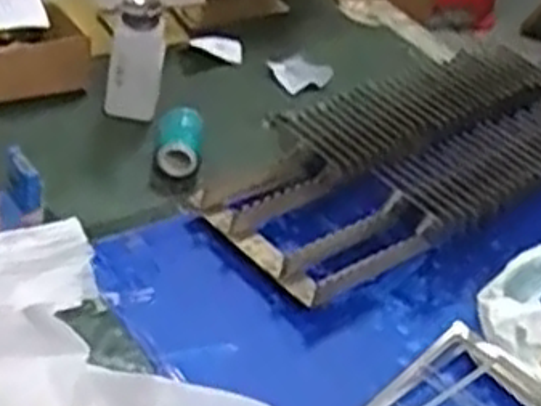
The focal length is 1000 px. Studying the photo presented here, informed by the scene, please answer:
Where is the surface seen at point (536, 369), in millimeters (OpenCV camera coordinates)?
(231, 146, 889)

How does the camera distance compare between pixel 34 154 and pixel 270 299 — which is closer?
pixel 270 299

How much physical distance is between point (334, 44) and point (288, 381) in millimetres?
596

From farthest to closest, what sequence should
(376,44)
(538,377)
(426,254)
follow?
(376,44) > (426,254) > (538,377)

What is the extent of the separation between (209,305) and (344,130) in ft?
0.801

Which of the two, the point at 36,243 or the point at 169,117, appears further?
the point at 169,117

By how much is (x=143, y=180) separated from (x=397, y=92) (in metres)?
0.287

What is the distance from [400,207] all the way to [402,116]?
12.3cm

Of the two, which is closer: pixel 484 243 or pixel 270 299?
pixel 270 299

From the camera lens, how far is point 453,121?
1.069 meters

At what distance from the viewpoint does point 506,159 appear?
104.4cm

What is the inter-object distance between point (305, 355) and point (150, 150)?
288mm

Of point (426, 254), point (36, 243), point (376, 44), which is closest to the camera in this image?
point (36, 243)

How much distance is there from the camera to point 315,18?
52.21 inches

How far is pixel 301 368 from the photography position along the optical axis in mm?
851

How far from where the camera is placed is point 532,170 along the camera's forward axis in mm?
1051

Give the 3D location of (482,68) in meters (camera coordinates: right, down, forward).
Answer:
(0.231, -0.146, 1.151)

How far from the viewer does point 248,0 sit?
1347mm

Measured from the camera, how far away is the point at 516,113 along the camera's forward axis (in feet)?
3.634

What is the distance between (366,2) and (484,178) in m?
0.440

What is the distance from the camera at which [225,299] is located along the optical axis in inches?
35.32

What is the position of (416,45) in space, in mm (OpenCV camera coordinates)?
(185, -200, 1336)

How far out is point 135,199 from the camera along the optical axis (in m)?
0.996
